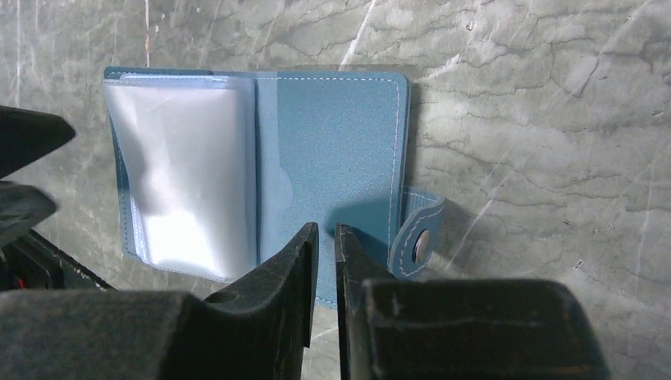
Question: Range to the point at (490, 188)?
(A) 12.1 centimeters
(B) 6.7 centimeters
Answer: A

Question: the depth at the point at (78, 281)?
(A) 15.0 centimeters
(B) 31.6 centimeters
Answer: B

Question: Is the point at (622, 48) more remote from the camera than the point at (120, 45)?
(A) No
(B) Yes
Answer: A

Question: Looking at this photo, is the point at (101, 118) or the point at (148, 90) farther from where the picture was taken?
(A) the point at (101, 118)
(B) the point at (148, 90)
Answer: A

